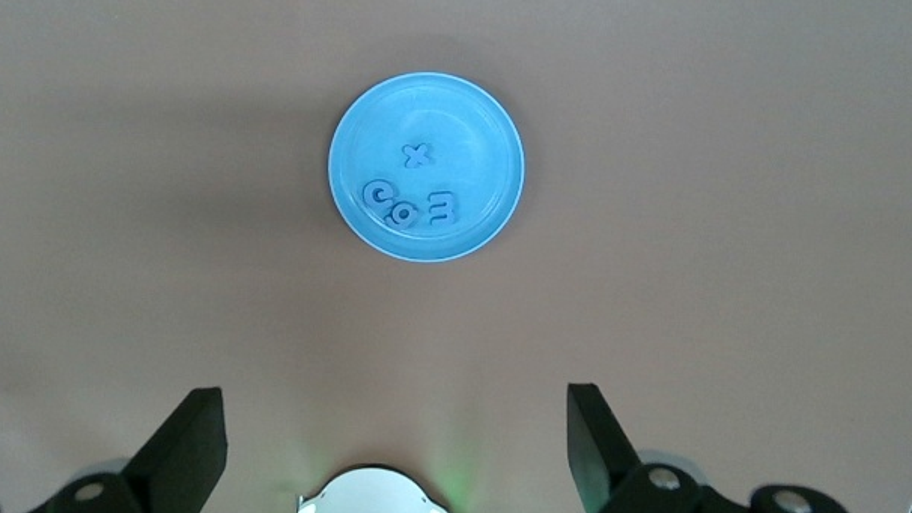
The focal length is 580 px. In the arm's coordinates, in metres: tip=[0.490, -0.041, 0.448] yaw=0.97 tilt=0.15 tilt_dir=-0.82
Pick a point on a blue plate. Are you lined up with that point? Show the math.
Blue plate: at (425, 149)
Going straight down, the gripper lands at: (432, 129)
Error right in the image ≈ -0.008 m
Error up in the image ≈ -0.020 m
Image right, in the arm's axes = (cos(yaw), sin(yaw)) = (cos(0.97), sin(0.97)) = (0.565, 0.825)
Image up, in the arm's axes = (-sin(yaw), cos(yaw)) = (-0.825, 0.565)
Move = error right * image right + error up * image up = -0.008 * (0.565, 0.825) + (-0.020) * (-0.825, 0.565) = (0.012, -0.018) m
Target = tip + move = (0.490, -0.041) + (0.012, -0.018) = (0.502, -0.059) m
Length of the move = sqrt(0.012^2 + (-0.018)^2) = 0.022 m
Lined up (within 0.02 m)? 0.022 >= 0.02, so no
